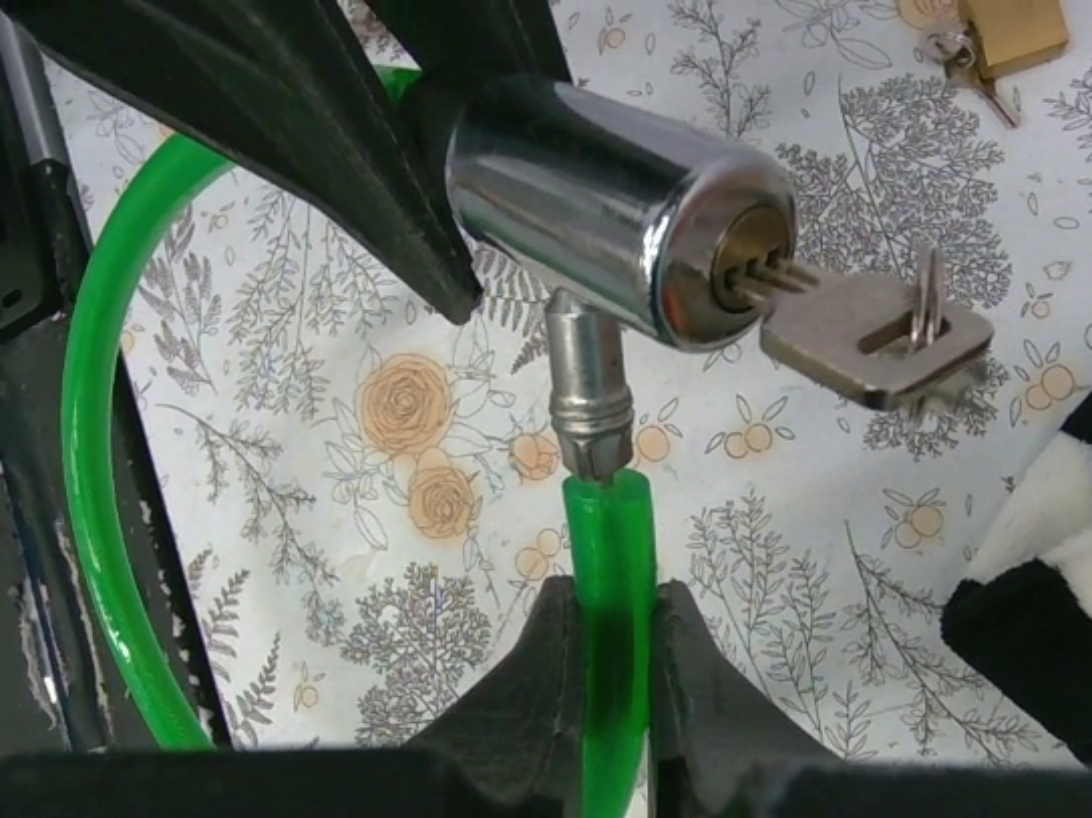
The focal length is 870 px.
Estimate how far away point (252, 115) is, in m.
0.114
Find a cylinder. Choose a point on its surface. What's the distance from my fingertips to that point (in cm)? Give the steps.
Where the fingertips would meet: at (623, 599), depth ≈ 14.9 cm
Cylinder: at (598, 189), depth ≈ 8.8 cm
Forward = object depth − fingertip depth = 8.8 − 14.9 = -6.1 cm
Right of the fingertips ≈ -0.2 cm
Down from the fingertips ≈ -4.9 cm
Straight-line distance = √(forward² + right² + down²) = √((-6.1)² + (-0.2)² + (-4.9)²) = 7.8 cm
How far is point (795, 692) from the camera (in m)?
0.285
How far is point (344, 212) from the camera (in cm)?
11.9
